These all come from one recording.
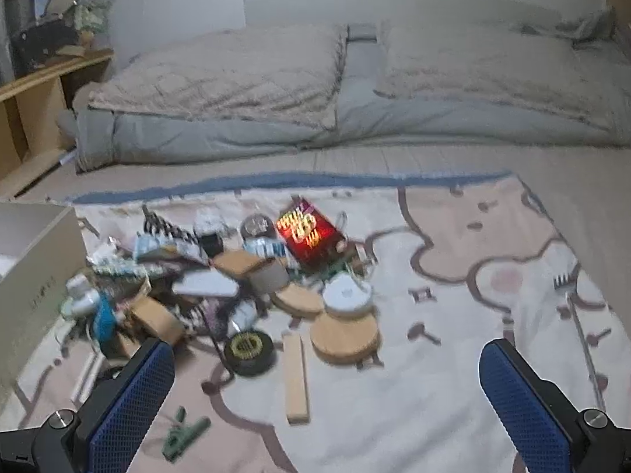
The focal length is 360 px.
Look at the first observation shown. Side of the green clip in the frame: left.
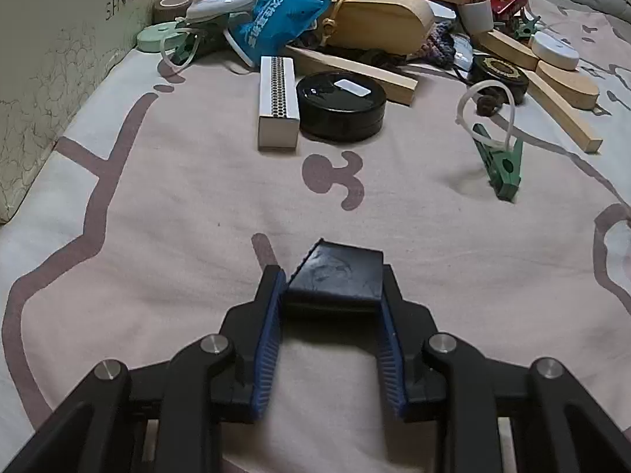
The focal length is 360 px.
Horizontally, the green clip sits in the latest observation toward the right.
